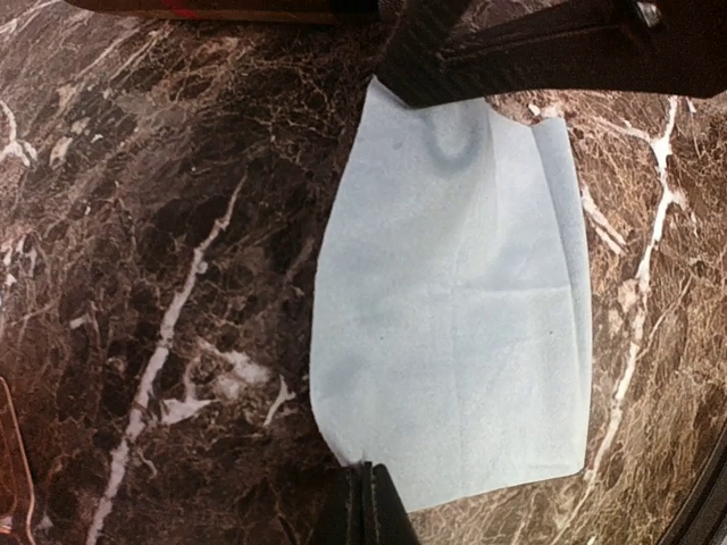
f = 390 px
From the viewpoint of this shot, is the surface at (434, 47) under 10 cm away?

Yes

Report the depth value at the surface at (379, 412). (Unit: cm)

~11.3 cm

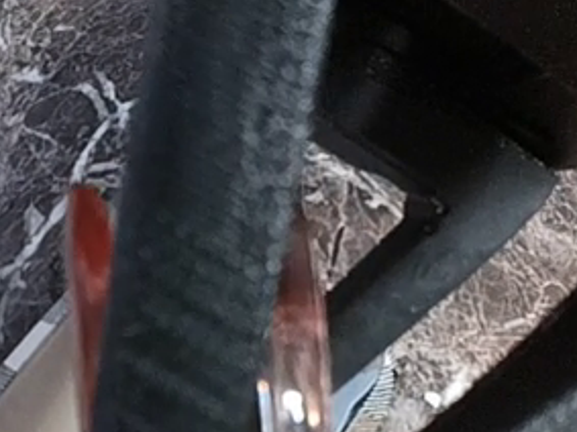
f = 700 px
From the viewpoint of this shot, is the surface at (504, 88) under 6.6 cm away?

No

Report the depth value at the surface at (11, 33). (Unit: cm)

~30.3 cm

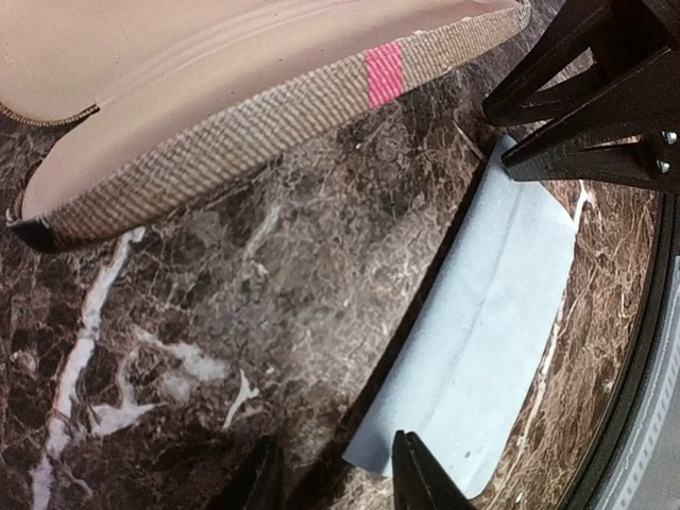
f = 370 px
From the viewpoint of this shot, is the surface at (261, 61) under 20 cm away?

Yes

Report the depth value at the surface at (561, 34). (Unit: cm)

~9.7 cm

